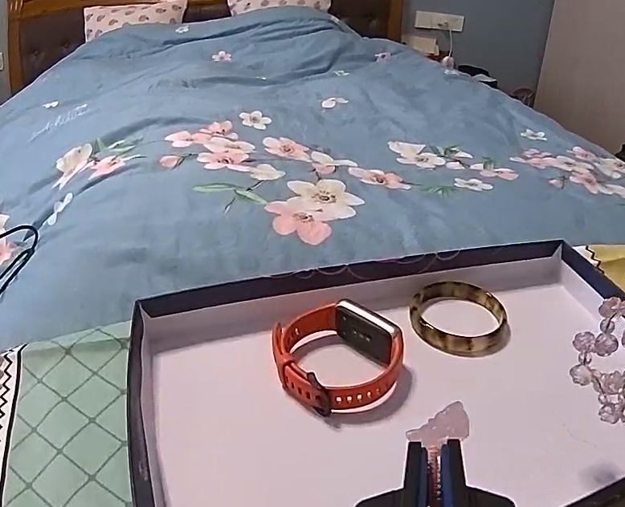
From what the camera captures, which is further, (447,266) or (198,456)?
(447,266)

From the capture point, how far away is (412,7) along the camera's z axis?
2.180 m

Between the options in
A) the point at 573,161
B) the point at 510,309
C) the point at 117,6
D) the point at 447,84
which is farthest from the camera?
the point at 117,6

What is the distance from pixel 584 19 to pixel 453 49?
69.2cm

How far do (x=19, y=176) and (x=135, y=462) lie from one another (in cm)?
82.2

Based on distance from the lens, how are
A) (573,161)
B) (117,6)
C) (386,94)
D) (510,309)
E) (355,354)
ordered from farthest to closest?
1. (117,6)
2. (386,94)
3. (573,161)
4. (510,309)
5. (355,354)

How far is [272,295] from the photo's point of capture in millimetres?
294

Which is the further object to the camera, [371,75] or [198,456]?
[371,75]

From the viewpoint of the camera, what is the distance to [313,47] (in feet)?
5.447

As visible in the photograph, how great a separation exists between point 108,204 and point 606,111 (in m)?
2.215

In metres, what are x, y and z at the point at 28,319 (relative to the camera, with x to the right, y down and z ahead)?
(-0.273, 0.049, 0.410)

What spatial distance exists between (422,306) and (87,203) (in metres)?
0.452

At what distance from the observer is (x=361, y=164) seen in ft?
2.625

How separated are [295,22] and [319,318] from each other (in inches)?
69.04

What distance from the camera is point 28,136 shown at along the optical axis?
0.934 m

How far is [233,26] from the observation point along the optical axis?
5.728 ft

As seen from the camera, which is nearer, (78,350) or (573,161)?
(78,350)

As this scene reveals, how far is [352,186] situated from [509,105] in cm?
77.4

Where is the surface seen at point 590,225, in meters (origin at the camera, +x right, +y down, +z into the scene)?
(0.379, -0.049, 0.609)

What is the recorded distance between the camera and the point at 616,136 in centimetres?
192.7

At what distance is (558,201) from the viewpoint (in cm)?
67.1

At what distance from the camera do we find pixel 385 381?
0.236 m

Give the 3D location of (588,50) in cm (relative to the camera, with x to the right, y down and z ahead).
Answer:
(127.6, -106.6, 203.0)
